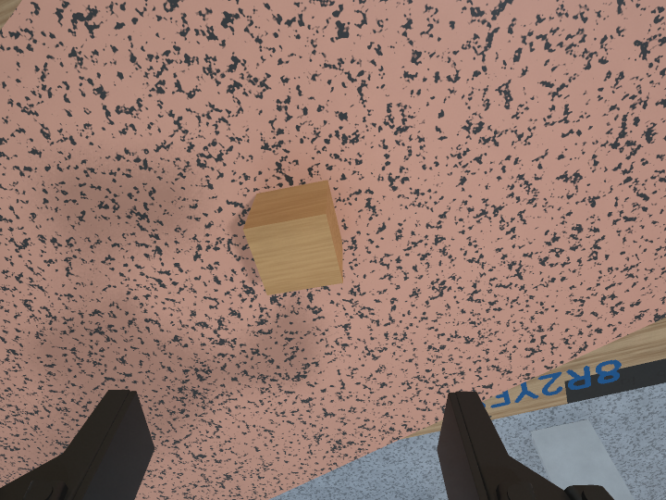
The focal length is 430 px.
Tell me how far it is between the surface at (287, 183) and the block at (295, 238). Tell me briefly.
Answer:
Around 4.0 cm.
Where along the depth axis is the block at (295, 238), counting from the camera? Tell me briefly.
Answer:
It's 19.5 cm away.
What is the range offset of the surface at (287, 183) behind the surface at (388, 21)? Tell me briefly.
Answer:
4.0 cm.
